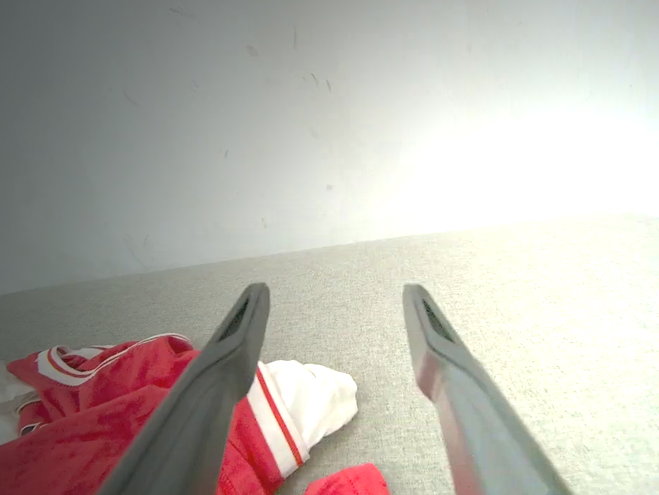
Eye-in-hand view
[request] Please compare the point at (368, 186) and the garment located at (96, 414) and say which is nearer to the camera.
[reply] The garment located at (96, 414)
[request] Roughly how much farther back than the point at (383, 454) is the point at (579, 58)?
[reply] 27.1 centimetres
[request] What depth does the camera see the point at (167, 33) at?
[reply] 48.9 centimetres
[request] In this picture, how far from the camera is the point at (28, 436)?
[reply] 18.9 centimetres
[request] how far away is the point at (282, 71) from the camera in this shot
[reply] 50.6 centimetres
